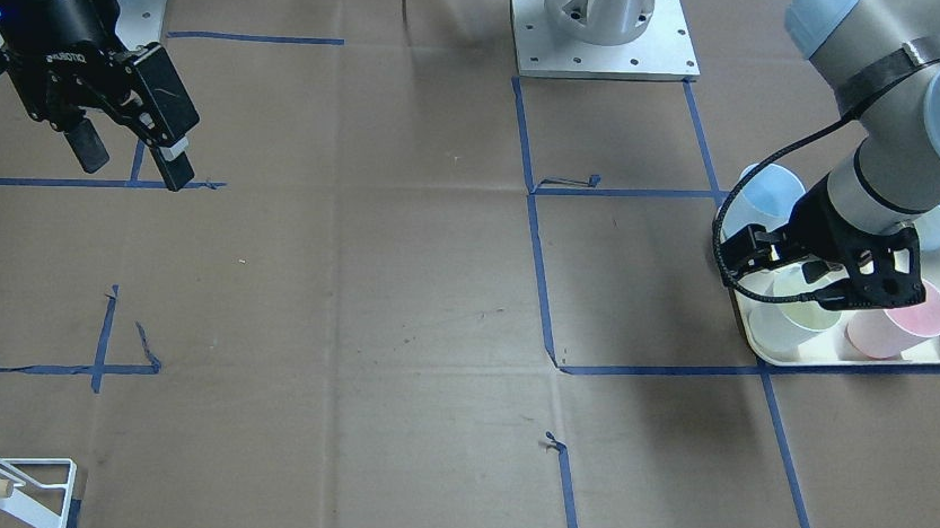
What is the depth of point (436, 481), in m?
0.80
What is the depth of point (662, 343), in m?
0.89
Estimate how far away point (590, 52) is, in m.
1.09
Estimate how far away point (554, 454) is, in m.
0.82
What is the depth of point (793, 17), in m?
0.63
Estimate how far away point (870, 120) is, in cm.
60.2
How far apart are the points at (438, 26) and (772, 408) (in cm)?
65.0
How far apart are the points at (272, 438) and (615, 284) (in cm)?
42.9
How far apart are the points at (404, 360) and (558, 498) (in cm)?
21.3
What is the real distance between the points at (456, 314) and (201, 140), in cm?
39.4
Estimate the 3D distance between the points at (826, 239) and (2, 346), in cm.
82.5
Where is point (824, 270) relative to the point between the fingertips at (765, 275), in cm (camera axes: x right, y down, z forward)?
4.8, -0.7, -2.5
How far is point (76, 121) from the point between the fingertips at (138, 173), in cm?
6.0
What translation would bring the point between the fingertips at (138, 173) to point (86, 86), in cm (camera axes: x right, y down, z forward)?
-0.9, -4.9, -7.6
